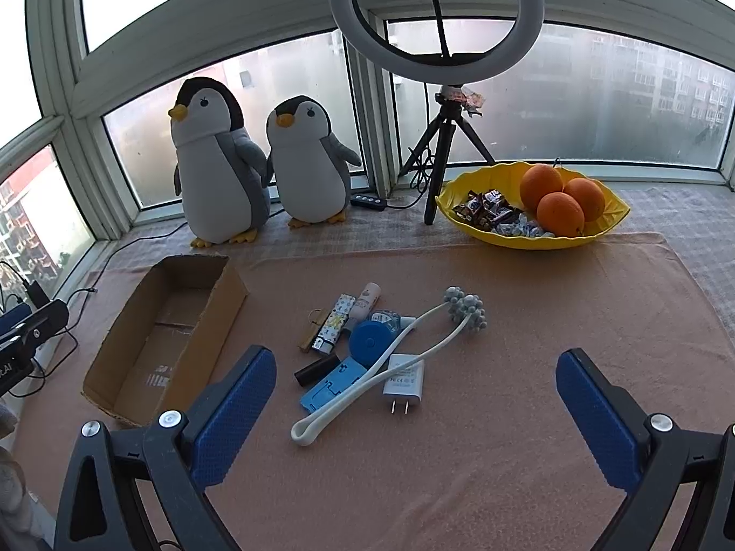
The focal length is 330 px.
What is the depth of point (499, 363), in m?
0.330
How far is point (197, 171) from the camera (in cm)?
46.1
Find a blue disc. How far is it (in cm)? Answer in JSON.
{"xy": [369, 341], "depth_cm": 34.3}
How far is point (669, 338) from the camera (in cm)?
31.1
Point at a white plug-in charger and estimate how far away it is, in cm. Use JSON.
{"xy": [405, 385], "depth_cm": 29.7}
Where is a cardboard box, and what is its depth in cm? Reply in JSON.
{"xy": [153, 363], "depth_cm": 33.5}
